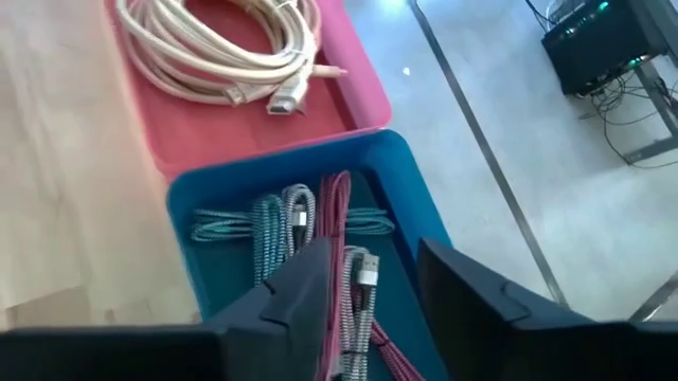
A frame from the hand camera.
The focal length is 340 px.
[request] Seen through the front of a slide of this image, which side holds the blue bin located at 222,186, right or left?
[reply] left
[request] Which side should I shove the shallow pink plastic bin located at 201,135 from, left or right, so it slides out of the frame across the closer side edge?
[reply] right
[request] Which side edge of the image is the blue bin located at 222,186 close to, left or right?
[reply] left
